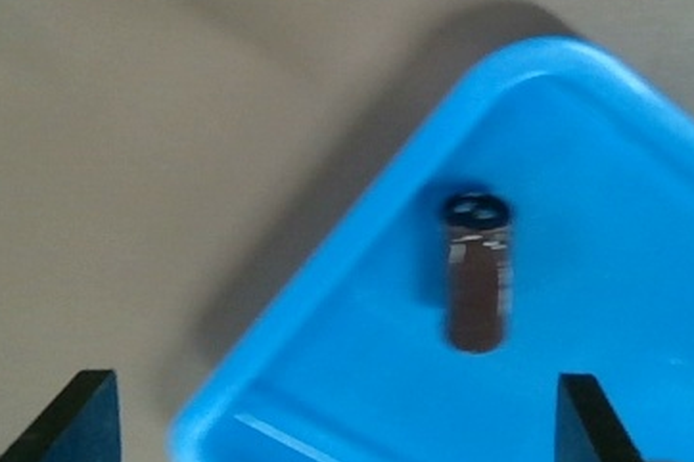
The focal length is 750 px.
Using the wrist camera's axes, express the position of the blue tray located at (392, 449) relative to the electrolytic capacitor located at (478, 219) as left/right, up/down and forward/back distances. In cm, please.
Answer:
Left 3.2 cm, down 12.3 cm, forward 7.8 cm
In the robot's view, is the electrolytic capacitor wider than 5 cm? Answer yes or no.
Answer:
No
